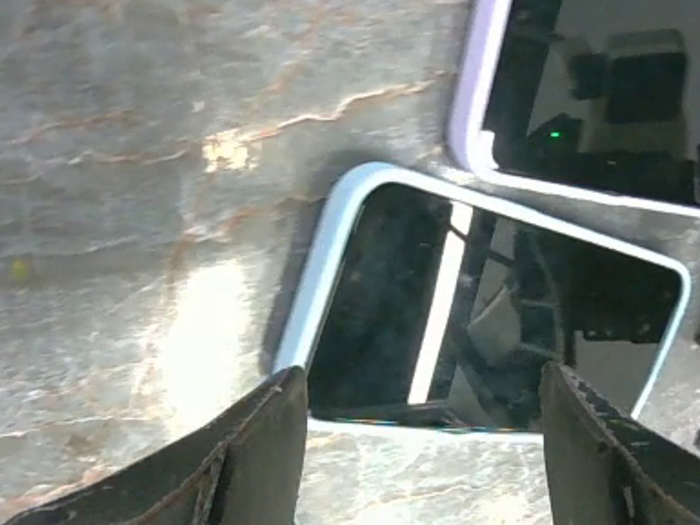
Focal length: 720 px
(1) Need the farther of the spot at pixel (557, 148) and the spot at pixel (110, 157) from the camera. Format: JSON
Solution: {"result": "spot at pixel (557, 148)"}
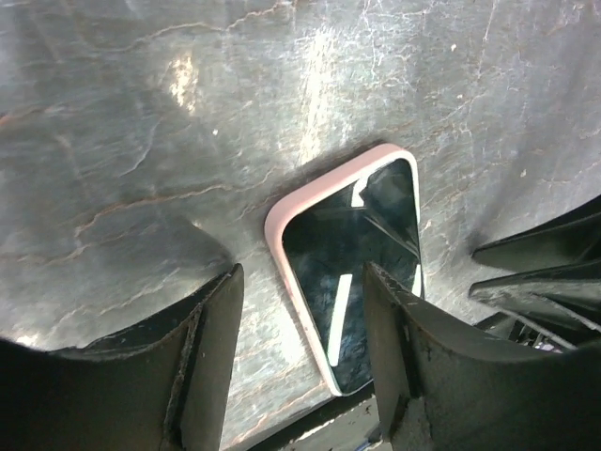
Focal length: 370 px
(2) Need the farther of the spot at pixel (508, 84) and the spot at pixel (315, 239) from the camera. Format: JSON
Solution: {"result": "spot at pixel (508, 84)"}
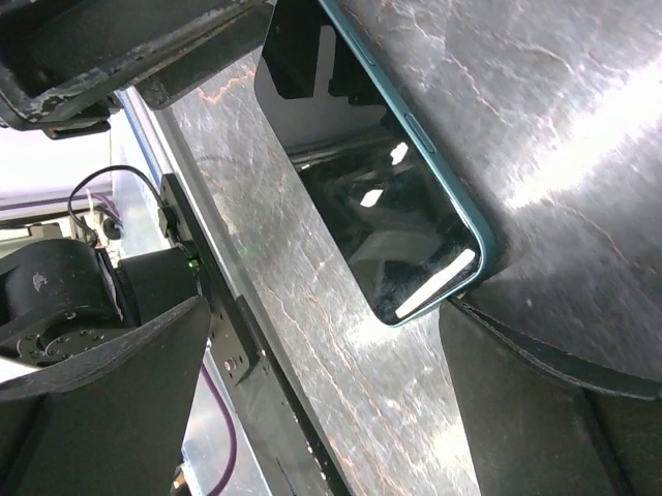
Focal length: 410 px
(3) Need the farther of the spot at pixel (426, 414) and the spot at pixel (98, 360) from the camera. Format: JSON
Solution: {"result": "spot at pixel (426, 414)"}
